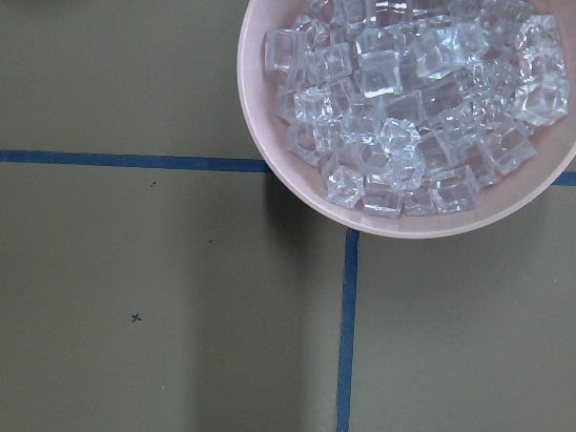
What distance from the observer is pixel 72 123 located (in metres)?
0.401

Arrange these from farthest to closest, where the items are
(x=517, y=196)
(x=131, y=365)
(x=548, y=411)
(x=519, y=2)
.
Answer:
1. (x=131, y=365)
2. (x=548, y=411)
3. (x=519, y=2)
4. (x=517, y=196)

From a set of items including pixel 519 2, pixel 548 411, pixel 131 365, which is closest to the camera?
pixel 519 2

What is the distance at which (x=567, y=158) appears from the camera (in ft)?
0.853

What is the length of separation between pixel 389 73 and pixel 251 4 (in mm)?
93

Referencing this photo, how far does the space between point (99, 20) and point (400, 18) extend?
247 mm

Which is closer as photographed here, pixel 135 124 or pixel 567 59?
pixel 567 59

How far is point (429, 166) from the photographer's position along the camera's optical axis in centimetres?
30.6

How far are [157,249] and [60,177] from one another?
0.334ft

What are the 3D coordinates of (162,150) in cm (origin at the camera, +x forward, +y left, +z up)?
(39.1, 10.0, 5.2)

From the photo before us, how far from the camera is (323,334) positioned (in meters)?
0.369

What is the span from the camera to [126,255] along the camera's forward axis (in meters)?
0.391

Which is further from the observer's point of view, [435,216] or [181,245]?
[181,245]

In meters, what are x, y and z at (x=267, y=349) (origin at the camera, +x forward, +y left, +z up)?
(0.374, 0.016, -0.103)

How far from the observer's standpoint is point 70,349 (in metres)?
0.395

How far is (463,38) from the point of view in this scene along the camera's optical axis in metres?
0.296

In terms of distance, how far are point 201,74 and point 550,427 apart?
14.67 inches

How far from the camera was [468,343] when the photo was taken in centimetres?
35.5

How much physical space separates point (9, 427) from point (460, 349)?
0.365 meters

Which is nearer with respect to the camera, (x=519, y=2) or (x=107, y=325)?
(x=519, y=2)

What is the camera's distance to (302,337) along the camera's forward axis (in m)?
0.371

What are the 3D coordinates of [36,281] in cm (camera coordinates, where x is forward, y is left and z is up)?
(40.1, 20.6, -5.3)

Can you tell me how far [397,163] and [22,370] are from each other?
341 mm
